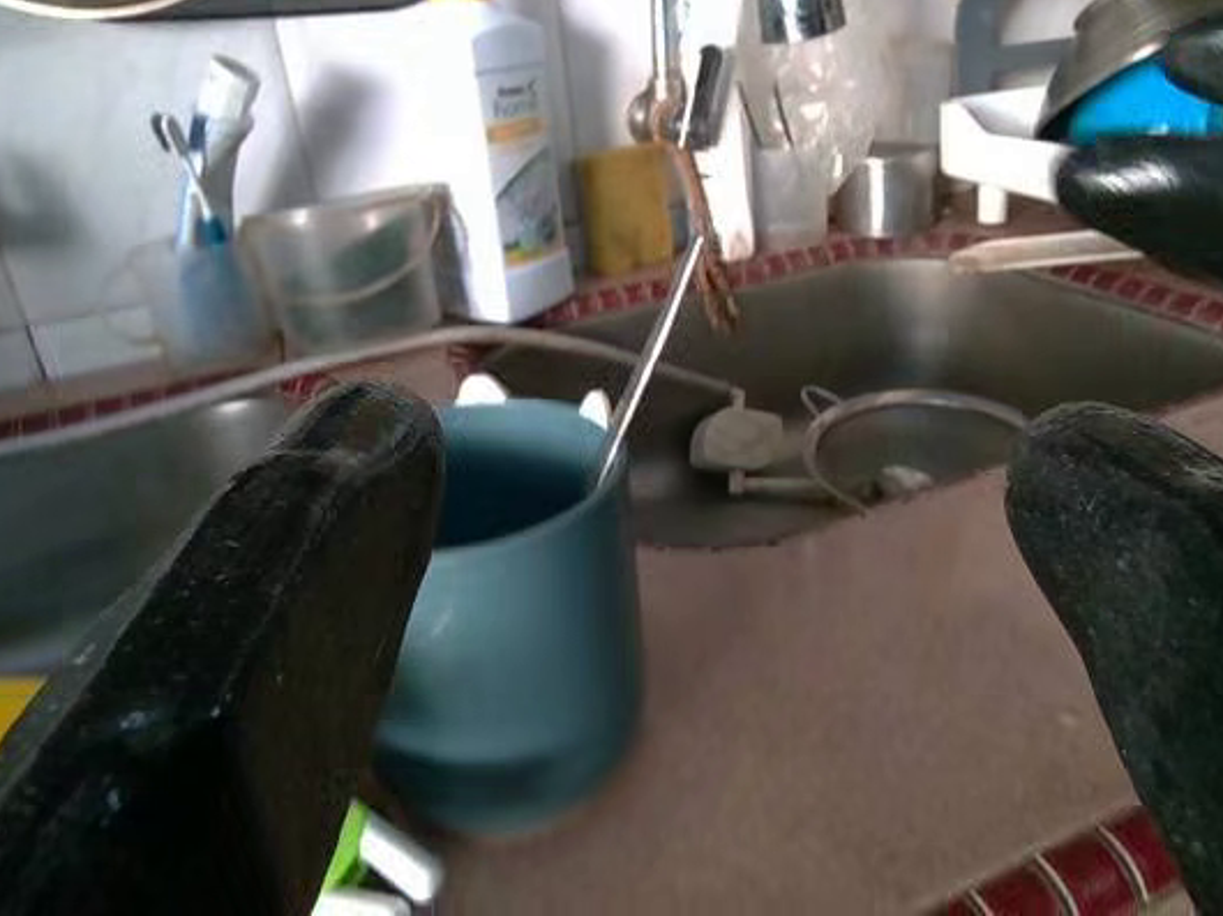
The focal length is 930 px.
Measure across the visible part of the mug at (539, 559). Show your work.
True span: about 11.0 cm
Edges: (487, 830), (569, 407)
Span in the image = sqrt((569 - 487)^2 + (830 - 407)^2) = 431 px
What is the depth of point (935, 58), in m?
0.735
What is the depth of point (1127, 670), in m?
0.081
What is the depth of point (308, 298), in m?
0.549
